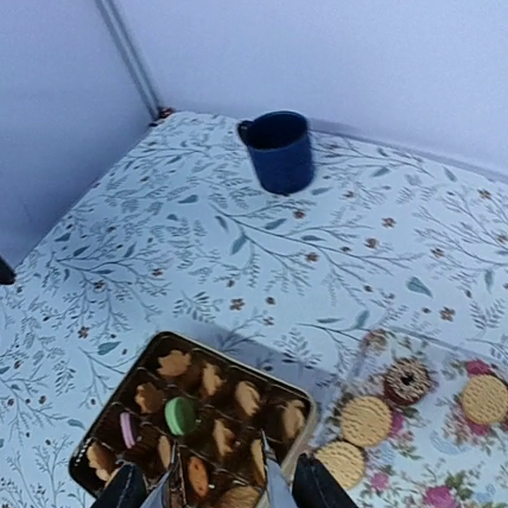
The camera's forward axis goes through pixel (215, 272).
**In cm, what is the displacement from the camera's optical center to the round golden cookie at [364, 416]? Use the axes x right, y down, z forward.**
[13.4, 12.9, 33.1]

